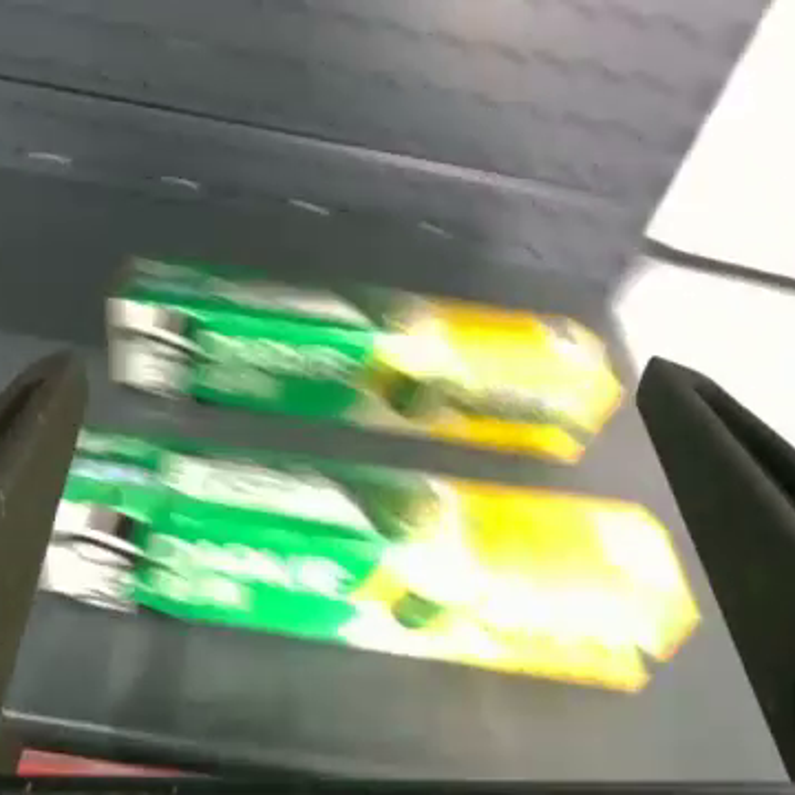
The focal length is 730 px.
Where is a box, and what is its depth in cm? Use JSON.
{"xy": [504, 577], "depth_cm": 22.1}
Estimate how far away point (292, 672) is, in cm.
22.8
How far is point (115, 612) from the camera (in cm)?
23.2
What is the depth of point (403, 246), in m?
0.426
